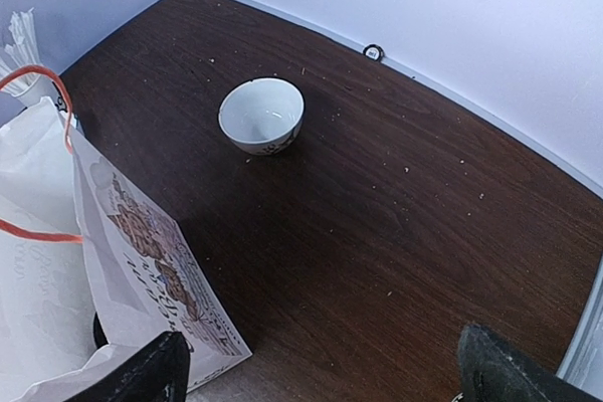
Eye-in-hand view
What side-to-side motion aligns the claw with the white paper bag near (134, 271)?
=> left 12.3 centimeters
What's the left-right separation from the fingertips to the small bowl near (260, 113)?
=> left 8.9 centimeters
What forward distance along the approach axis separates the fingertips from the white paper bag near (134, 271)?
=> 8.9 centimeters
Is the small bowl near (260, 113) beyond where the jaws end up after a 31 centimeters advance along their pointing direction?
=> yes
